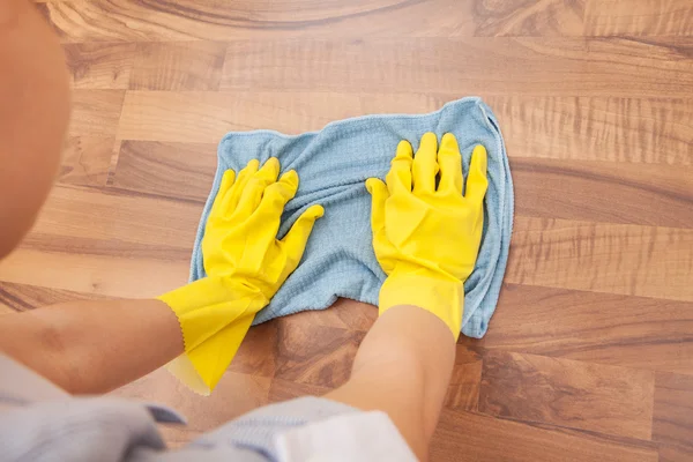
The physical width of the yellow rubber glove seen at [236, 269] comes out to 8.9 cm.
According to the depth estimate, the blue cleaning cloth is 97.1 cm from the camera.
